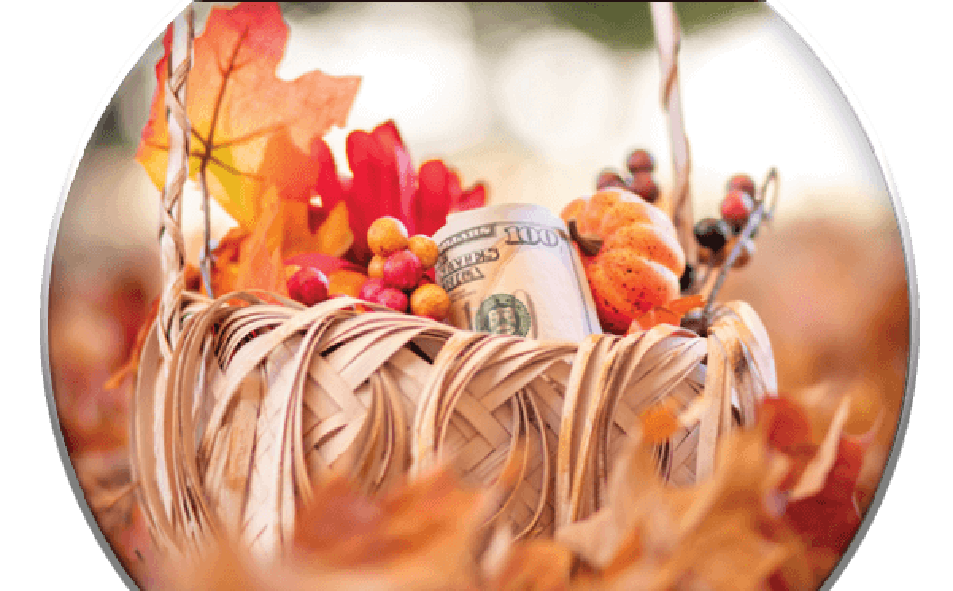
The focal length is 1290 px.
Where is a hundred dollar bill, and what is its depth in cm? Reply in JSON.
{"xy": [515, 274], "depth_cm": 37.9}
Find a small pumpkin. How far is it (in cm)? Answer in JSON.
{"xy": [625, 254], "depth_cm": 41.2}
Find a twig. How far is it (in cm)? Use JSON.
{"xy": [744, 237], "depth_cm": 43.4}
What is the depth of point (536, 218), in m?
0.389
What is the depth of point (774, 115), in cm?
41.8
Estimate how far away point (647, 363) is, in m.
0.332
